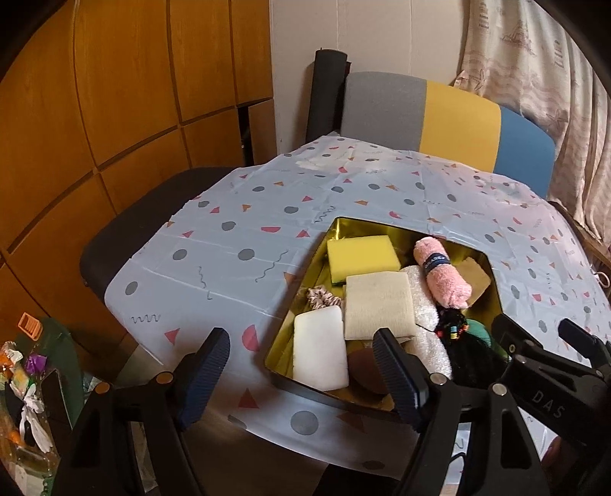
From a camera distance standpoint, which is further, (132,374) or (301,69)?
(301,69)

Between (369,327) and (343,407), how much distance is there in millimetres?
94

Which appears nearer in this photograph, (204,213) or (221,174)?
(204,213)

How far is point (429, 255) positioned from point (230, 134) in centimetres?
108.1

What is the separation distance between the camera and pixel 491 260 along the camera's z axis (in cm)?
36.9

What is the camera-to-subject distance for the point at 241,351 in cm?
27.4

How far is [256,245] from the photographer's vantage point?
0.416 m

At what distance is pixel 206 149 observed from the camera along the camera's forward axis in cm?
88.7

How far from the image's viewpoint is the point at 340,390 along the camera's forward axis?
232 mm

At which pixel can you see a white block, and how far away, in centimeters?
(321,345), 24.7 centimeters

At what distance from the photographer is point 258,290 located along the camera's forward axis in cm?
34.2

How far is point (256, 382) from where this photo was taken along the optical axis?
0.247 meters

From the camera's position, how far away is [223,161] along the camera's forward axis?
40.05 inches

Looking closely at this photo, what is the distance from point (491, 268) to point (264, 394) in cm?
37.4

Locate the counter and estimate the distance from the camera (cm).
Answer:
[214, 244], 42.3 cm

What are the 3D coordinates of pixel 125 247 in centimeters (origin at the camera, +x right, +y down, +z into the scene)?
(-41.3, -4.4, 44.0)

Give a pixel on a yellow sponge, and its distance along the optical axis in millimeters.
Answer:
(361, 260), 332 millimeters

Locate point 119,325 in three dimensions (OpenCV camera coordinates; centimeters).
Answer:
(-71.8, 23.4, 71.0)

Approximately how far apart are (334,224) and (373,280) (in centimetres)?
12.4

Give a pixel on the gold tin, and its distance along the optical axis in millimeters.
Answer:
(317, 272), 341 millimeters

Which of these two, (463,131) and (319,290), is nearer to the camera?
(319,290)
